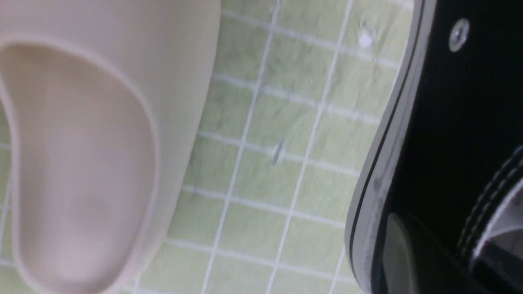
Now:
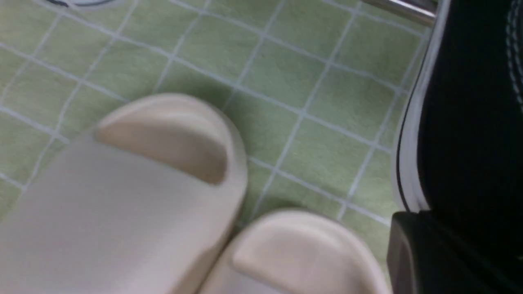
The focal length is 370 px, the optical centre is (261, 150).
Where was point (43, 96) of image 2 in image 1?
out of view
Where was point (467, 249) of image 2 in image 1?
on the gripper
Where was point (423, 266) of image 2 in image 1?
on the gripper
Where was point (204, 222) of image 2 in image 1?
out of view
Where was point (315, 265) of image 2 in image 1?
out of view
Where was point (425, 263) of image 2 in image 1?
on the gripper
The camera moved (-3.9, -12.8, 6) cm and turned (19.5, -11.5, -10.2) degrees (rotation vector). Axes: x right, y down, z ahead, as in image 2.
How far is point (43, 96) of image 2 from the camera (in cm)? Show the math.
Same point in image 1: out of view, so can't triangulate
Depth by eye: about 25.6 cm
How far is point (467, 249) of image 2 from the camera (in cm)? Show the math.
Same point in image 1: it moves with the camera, so can't triangulate
Depth by eye: about 8.1 cm
